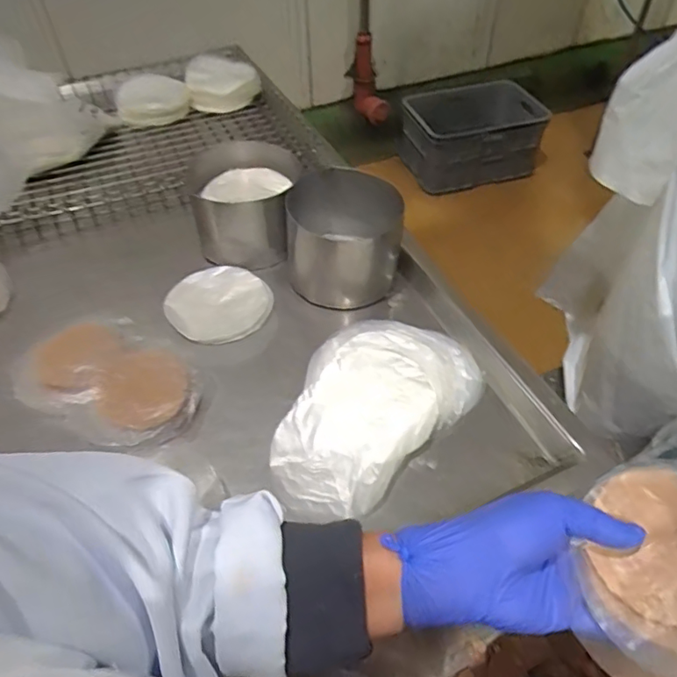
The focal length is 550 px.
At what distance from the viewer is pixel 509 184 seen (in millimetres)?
2294

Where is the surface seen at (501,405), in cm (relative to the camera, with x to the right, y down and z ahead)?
(16.8, 6.9, 57.1)

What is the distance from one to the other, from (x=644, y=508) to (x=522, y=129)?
2.143m

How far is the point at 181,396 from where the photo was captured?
550 mm

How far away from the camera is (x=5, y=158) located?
772 mm

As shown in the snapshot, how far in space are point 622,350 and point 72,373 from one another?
0.706m

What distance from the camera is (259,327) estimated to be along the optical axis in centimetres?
64.6

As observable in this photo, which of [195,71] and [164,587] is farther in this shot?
[195,71]

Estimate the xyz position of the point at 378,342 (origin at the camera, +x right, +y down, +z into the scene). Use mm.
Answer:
(44, 4, 603)

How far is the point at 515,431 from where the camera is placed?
21.80 inches

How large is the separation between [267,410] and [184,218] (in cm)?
36.4

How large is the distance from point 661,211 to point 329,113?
6.726 feet

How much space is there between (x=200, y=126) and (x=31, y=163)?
0.962 feet

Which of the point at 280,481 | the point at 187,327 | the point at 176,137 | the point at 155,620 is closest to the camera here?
the point at 155,620

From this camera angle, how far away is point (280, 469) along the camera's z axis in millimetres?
530

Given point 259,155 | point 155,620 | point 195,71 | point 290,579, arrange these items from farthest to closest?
point 195,71, point 259,155, point 290,579, point 155,620

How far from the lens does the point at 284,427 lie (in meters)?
0.548

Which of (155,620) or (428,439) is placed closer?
(155,620)

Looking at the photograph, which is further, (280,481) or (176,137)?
(176,137)

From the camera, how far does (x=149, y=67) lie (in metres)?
1.034

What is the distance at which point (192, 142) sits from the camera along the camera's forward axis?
90.5 centimetres

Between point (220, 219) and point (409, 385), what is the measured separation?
32.0 cm

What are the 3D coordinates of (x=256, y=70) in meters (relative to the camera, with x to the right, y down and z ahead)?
(-0.151, -0.495, 1.019)
